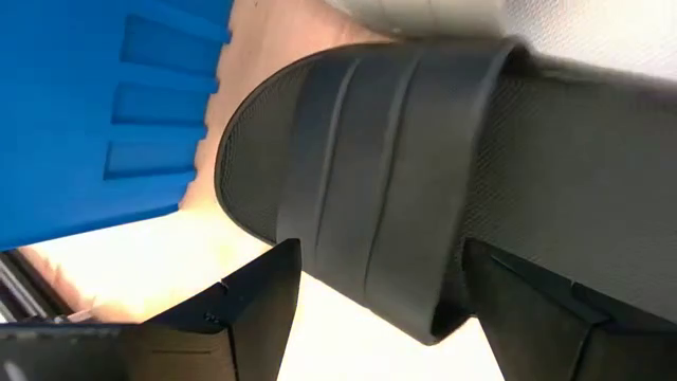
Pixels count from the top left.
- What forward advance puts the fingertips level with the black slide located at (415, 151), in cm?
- Around 2.7 cm forward.
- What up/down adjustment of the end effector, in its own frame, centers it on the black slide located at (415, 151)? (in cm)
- You'd move 2.7 cm up.
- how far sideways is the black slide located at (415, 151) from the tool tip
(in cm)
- Approximately 1.7 cm to the right.
